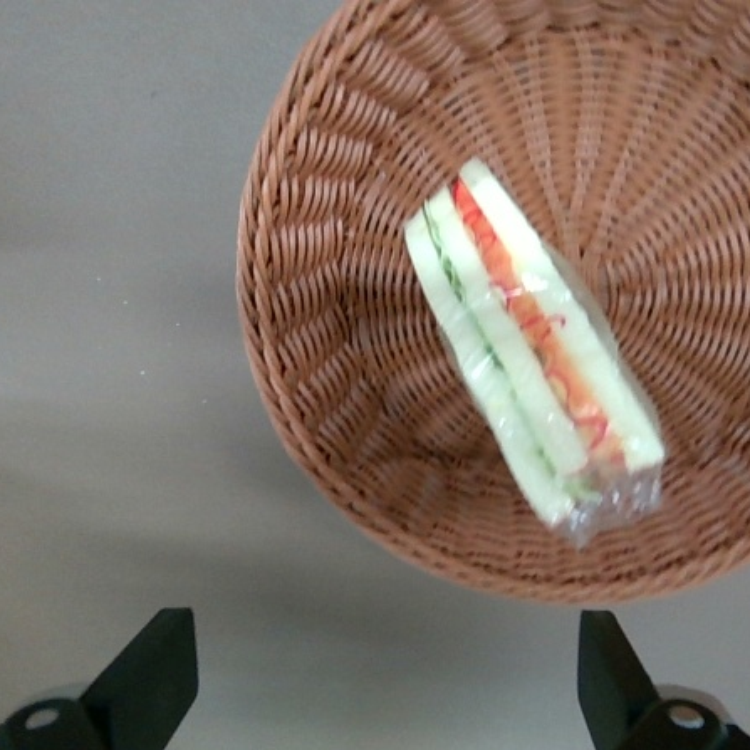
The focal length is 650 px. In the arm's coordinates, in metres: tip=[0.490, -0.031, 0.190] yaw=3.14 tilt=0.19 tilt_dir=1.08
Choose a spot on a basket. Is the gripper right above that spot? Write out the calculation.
Basket: at (319, 403)
Going straight down, the gripper lands at: (445, 400)
Offset right in the image: about -0.058 m
Offset up in the image: about 0.005 m
Image right, in the arm's axes = (cos(yaw), sin(yaw)) = (cos(3.14), sin(3.14)) = (-1.000, 0.002)
Image up, in the arm's axes = (-sin(yaw), cos(yaw)) = (-0.002, -1.000)
Move = offset right * image right + offset up * image up = -0.058 * (-1.000, 0.002) + 0.005 * (-0.002, -1.000) = (0.058, -0.005) m
New position = tip + move = (0.490, -0.031) + (0.058, -0.005) = (0.548, -0.036) m
Distance to move = sqrt(0.058^2 + (-0.005)^2) = 0.058 m
Lined up (within 0.02 m)? 0.058 >= 0.02, so no
